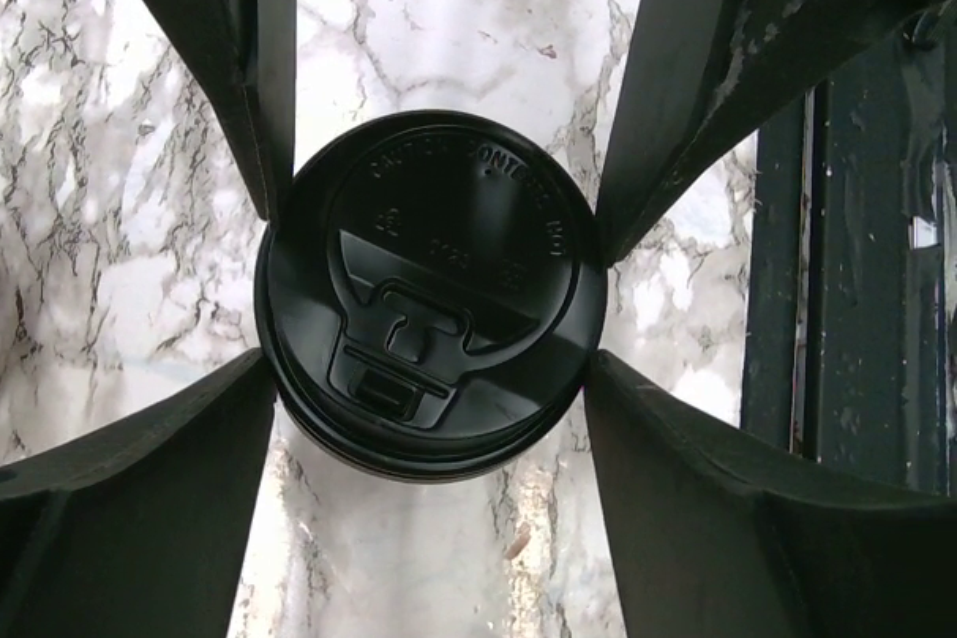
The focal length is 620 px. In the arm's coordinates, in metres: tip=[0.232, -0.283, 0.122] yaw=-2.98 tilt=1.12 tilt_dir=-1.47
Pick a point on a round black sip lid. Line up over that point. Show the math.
Round black sip lid: pixel (431, 277)
Going straight down, the gripper lands at: (429, 366)
Error right in the picture ≈ 0.000 m
Error up in the picture ≈ 0.018 m
Picture right, in the arm's axes = (cos(yaw), sin(yaw)) = (cos(-2.98), sin(-2.98)) = (-0.987, -0.161)
Picture up, in the arm's axes = (-sin(yaw), cos(yaw)) = (0.161, -0.987)
Move = error right × picture right + error up × picture up = 0.000 × (-0.987, -0.161) + 0.018 × (0.161, -0.987) = (0.003, -0.018) m
New position = tip + move = (0.232, -0.283) + (0.003, -0.018) = (0.235, -0.301) m
Length of the move = √(0.003² + (-0.018)²) = 0.018 m
Lined up before the move (within 0.02 m)? 0.018 < 0.02, so yes
